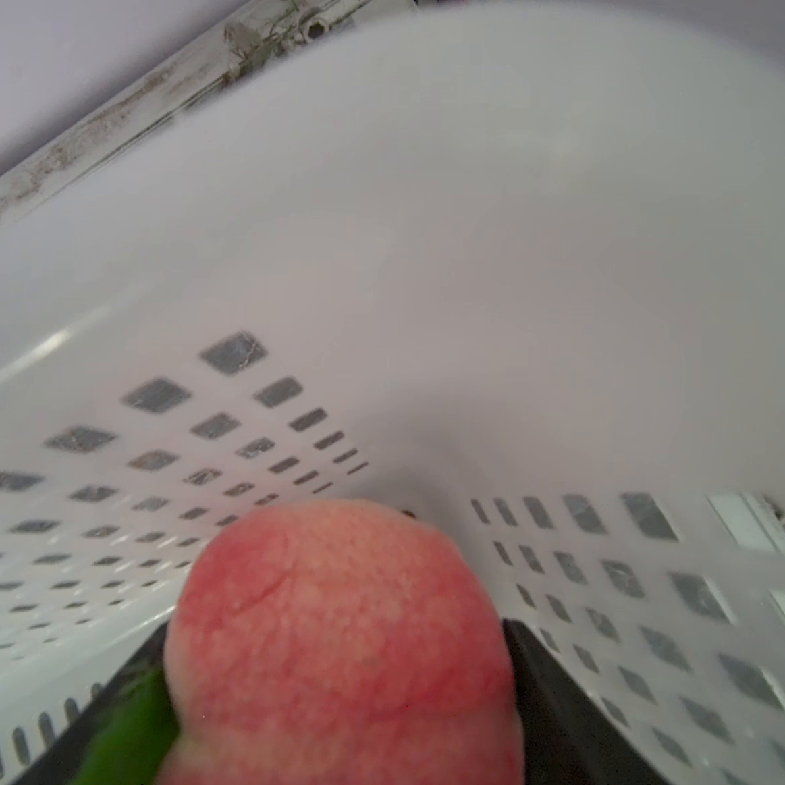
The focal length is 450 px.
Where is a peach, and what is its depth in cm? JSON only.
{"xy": [340, 670], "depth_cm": 6.6}
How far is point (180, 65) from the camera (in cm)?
16.0
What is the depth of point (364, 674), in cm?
6.6
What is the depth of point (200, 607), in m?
0.07
